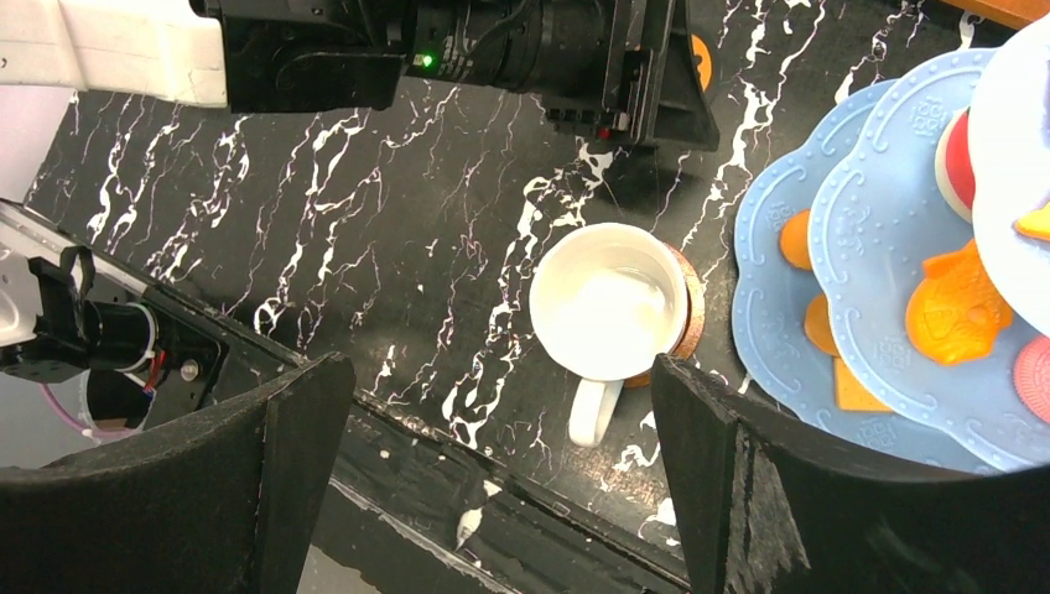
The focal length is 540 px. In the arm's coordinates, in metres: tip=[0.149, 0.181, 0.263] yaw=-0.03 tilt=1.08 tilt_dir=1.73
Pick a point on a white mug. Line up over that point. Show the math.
White mug: at (607, 293)
Going straight down, the gripper lands at: (599, 380)
Offset right in the image ≈ 0.003 m
Offset up in the image ≈ 0.050 m
Image right, in the arm's axes = (cos(yaw), sin(yaw)) = (cos(-0.03), sin(-0.03)) = (1.000, -0.030)
Image up, in the arm's axes = (-sin(yaw), cos(yaw)) = (0.030, 1.000)
Move = offset right * image right + offset up * image up = 0.003 * (1.000, -0.030) + 0.050 * (0.030, 1.000) = (0.005, 0.050) m
Target = tip + move = (0.149, 0.181) + (0.005, 0.050) = (0.154, 0.231) m
Length of the move = sqrt(0.005^2 + 0.050^2) = 0.050 m
Lined up before moving (within 0.02 m)? 0.050 >= 0.02, so no
